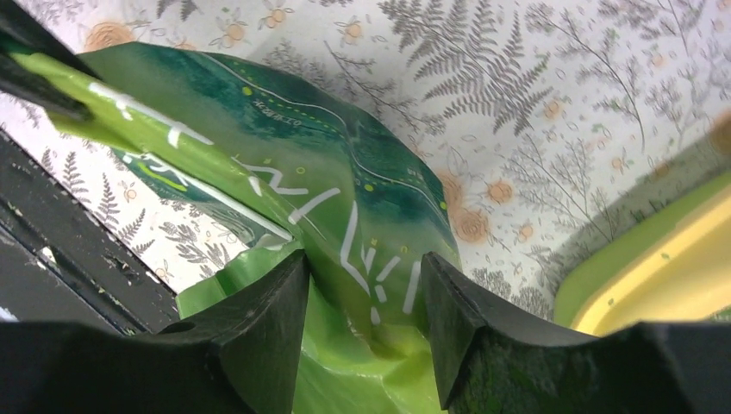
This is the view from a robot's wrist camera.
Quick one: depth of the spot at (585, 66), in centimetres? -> Looks like 30.9 centimetres.
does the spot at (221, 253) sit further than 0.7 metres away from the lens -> no
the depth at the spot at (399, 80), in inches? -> Estimated at 12.1 inches.
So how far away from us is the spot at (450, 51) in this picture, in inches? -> 11.9 inches, roughly.
